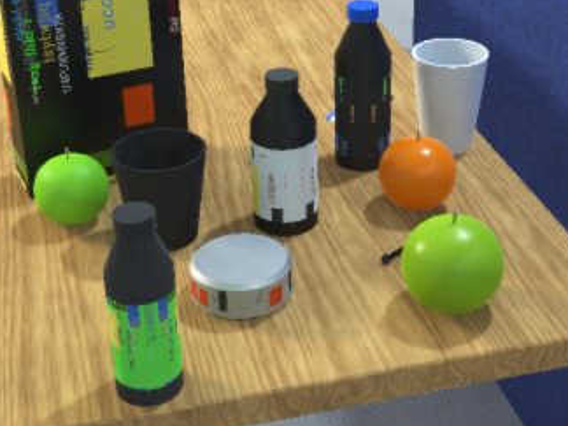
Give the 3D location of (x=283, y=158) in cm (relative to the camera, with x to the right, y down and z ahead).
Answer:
(-0.1, -4.8, 99.9)

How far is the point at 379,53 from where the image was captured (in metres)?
1.088

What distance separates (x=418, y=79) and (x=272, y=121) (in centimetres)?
21.7

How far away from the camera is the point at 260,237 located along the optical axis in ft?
3.188

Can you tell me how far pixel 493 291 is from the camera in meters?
0.902

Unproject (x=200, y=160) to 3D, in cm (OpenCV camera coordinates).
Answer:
(-7.2, -4.6, 99.1)

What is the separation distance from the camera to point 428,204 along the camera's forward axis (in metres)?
1.047

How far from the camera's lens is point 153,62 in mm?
1099

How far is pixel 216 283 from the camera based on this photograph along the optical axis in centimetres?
91.6

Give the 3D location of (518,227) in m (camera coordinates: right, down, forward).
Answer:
(0.214, 0.013, 1.042)

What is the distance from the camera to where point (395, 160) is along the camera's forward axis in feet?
3.414

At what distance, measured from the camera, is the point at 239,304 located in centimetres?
91.7

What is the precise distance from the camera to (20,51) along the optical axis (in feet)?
3.409

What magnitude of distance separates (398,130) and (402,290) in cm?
30.5
